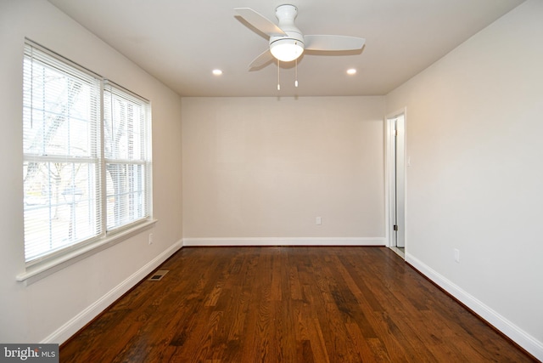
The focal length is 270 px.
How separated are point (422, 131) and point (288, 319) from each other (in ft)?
8.83

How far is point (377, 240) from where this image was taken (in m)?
4.59

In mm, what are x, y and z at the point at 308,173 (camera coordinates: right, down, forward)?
(631, -131, 4590)

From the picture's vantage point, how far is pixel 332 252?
426cm

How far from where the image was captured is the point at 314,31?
7.72 feet

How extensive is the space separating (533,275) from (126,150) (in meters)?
3.78

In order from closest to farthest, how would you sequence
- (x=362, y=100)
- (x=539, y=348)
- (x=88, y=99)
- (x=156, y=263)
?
(x=539, y=348) → (x=88, y=99) → (x=156, y=263) → (x=362, y=100)

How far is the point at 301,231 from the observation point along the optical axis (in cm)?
463

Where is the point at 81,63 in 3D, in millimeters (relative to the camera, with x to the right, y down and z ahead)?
(-1591, -990, 2252)

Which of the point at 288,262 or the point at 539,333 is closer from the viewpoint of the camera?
the point at 539,333

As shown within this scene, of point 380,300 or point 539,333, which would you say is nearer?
point 539,333

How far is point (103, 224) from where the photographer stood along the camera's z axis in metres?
2.53

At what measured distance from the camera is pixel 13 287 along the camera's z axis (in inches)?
65.7

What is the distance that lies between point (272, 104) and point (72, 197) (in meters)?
3.23

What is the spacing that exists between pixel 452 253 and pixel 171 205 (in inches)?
146

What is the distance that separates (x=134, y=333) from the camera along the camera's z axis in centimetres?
217

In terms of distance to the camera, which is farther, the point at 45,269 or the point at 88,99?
the point at 88,99

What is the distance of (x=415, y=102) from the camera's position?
349 cm

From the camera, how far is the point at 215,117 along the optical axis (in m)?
4.58

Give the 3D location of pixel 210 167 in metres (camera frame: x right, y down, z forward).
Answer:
(-1.04, -0.25, 4.61)

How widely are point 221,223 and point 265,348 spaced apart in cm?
284

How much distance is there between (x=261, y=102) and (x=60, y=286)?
3.60 m

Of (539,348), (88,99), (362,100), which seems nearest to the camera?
(539,348)
